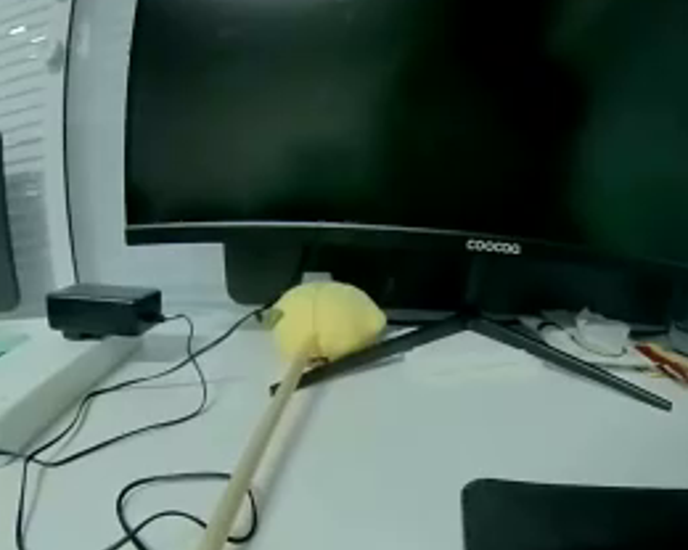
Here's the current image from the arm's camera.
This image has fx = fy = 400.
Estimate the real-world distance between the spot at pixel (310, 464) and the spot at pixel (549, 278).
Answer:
36.7 centimetres
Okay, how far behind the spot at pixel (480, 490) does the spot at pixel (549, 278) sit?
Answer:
26.7 centimetres
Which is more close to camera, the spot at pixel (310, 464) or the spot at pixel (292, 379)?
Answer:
The spot at pixel (310, 464)
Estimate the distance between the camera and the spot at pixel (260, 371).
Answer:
32.9 centimetres
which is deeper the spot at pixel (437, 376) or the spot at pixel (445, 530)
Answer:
The spot at pixel (437, 376)
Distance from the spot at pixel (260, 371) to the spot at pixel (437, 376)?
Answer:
14.6 centimetres
